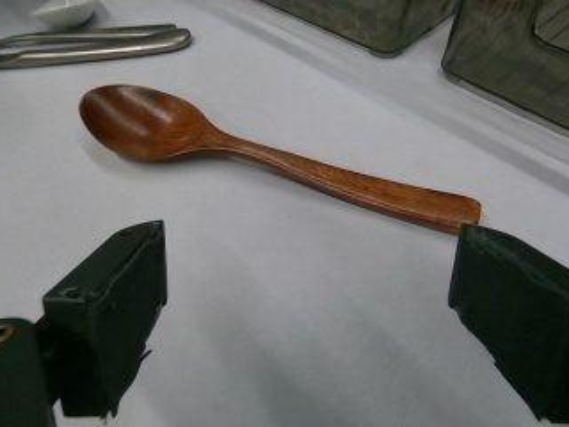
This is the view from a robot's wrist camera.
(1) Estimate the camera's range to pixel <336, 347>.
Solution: 12.5 cm.
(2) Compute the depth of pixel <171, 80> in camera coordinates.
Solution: 22.0 cm.
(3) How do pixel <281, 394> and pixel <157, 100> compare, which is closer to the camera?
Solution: Pixel <281, 394>.
